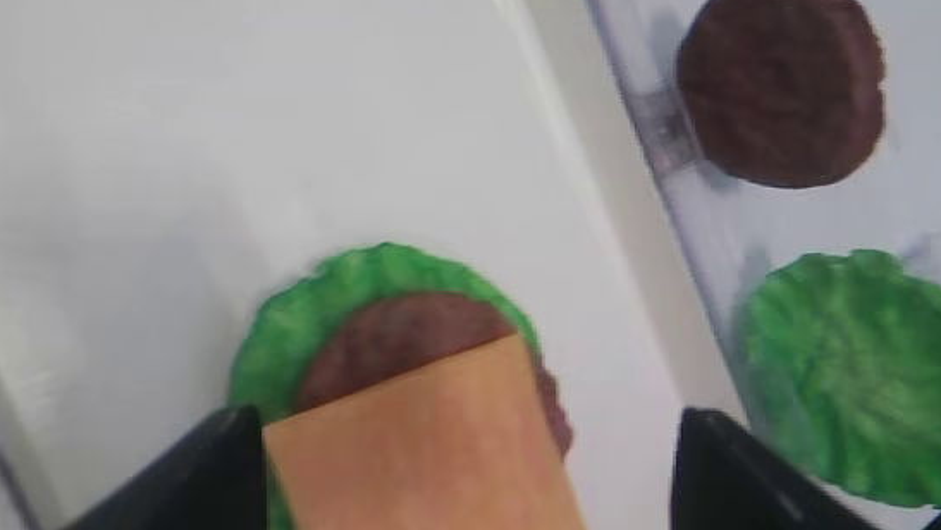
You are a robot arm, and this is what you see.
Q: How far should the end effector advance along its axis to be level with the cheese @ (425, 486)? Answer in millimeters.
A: 95
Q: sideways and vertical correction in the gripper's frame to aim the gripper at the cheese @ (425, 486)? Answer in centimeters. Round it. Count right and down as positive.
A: (-1, 8)
